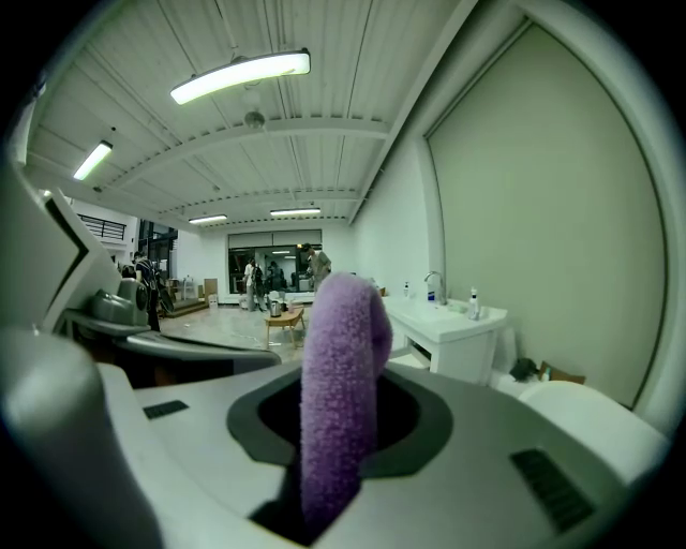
> So which is further, the spot at pixel (204, 321) or the spot at pixel (452, 373)?
Options: the spot at pixel (452, 373) | the spot at pixel (204, 321)
the spot at pixel (204, 321)
> Distance of the spot at pixel (384, 176) from the lens?
Options: 3.60 meters | 1.55 meters | 2.36 meters | 1.02 meters
2.36 meters
> Quick sanity check: the spot at pixel (422, 151) more than 0.7 meters out from the camera?
Options: No | Yes
Yes
> Can you tell if the spot at pixel (419, 216) is closer to the camera than the spot at pixel (208, 175)?
Options: No | Yes
Yes
> For the log: distance between the spot at pixel (452, 373) and the spot at pixel (384, 176)?
Options: 5.42 meters | 2.73 meters
2.73 meters
> From where this photo was taken, how far away is the spot at pixel (389, 243)?
Options: 0.82 meters | 0.49 meters | 1.39 meters | 2.34 meters
2.34 meters
